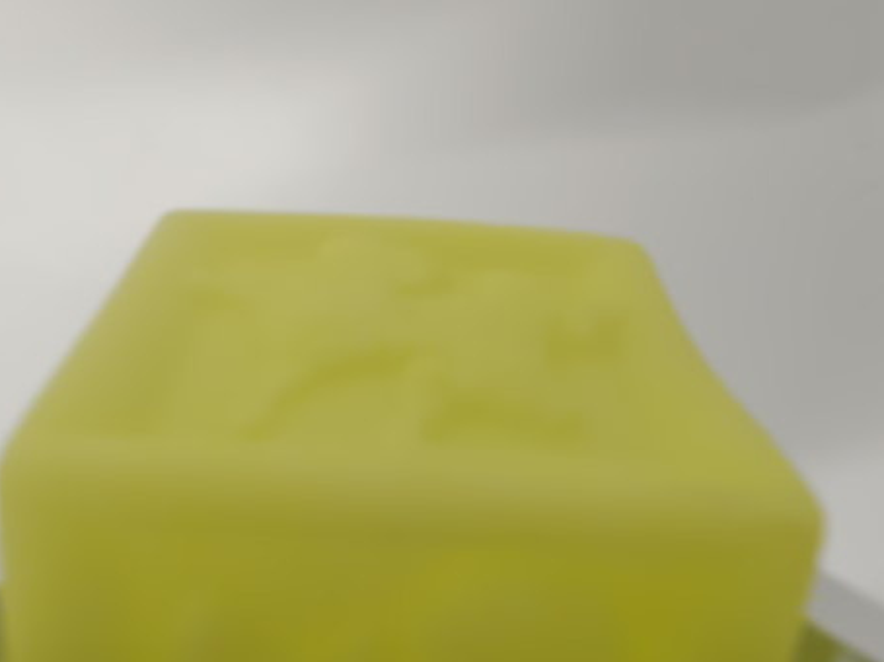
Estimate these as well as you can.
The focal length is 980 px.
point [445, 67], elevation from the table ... 0 millimeters
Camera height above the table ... 234 millimeters
